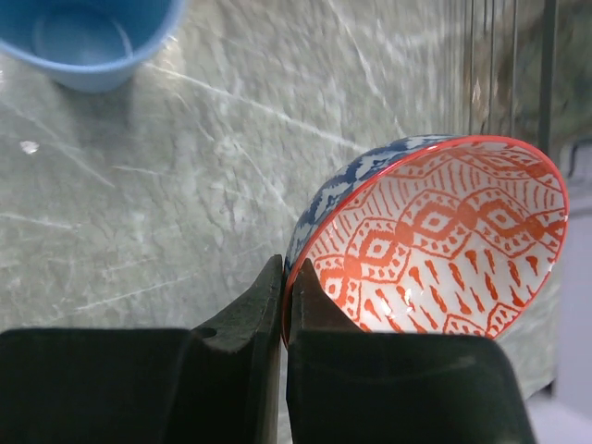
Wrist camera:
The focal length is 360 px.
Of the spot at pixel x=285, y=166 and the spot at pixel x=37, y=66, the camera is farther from the spot at pixel x=285, y=166.
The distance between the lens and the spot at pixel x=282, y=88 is 0.310 m.
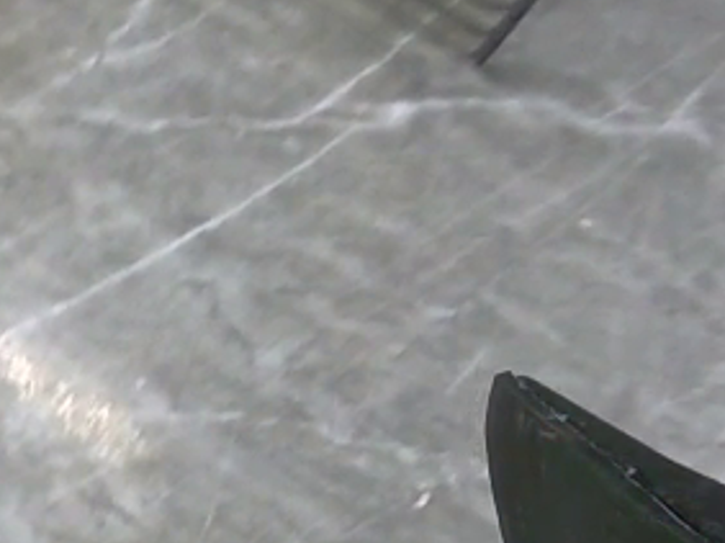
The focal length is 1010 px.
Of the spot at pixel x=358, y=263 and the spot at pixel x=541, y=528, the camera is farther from the spot at pixel x=358, y=263.
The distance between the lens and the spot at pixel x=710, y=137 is 0.514 m.
